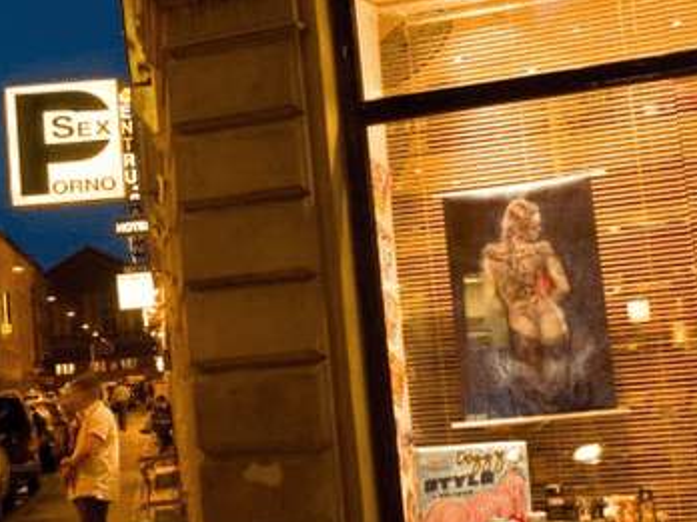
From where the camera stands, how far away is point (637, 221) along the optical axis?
8.03 metres

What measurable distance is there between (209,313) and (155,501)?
9201 mm

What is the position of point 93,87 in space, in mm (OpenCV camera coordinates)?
(-2683, -1829, 16331)

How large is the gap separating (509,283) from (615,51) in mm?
1295

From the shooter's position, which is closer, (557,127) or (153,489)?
(557,127)

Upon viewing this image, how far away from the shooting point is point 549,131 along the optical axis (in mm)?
8091

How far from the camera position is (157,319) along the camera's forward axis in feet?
120

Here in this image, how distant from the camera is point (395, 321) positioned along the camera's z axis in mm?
8253

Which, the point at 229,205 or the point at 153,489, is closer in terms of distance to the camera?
the point at 229,205

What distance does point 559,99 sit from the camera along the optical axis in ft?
26.4

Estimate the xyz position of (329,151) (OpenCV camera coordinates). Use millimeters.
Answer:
(-97, -555, 7908)

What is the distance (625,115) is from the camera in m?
8.00

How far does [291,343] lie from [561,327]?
1.39 m

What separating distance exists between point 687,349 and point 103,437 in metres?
6.28

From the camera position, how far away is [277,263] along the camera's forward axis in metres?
7.80

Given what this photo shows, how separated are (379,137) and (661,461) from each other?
216cm

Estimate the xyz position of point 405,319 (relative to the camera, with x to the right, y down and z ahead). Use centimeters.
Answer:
(29, 30, 829)

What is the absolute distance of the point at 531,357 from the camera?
810cm

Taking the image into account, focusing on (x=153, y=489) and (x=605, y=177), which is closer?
(x=605, y=177)

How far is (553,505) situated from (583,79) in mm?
2144

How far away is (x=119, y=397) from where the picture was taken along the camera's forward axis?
7215cm
